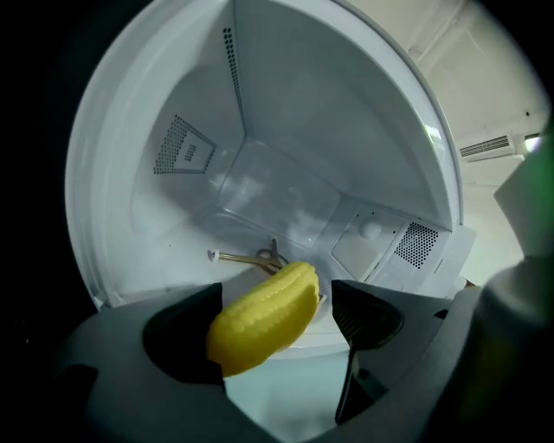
At what distance from the camera does the corn at column 264, row 315 appear?
A. 1.8 in
B. 3.5 in
Answer: B. 3.5 in
Distance from the corn at column 264, row 315 to the point at column 184, row 272?
A. 7.2 in
B. 33.8 in
C. 3.3 in
D. 15.6 in
Answer: C. 3.3 in
Along the optical axis, what's the offset from the point at column 390, row 165 to the point at column 312, row 164?
A. 14.2 in
B. 8.4 in
C. 3.0 in
D. 5.0 in
Answer: D. 5.0 in
Between the point at column 287, row 319 and the point at column 274, row 131, which is nearer the lens?
A. the point at column 287, row 319
B. the point at column 274, row 131
Answer: A. the point at column 287, row 319
Tell me the distance from the viewpoint to the point at column 261, row 250.
A. 5.3 in
B. 15.6 in
C. 9.1 in
Answer: C. 9.1 in
Could you estimate how far the point at column 184, row 272 is from the camera?
A. 18.7 in
B. 8.8 in
C. 4.2 in
D. 39.7 in
Answer: C. 4.2 in
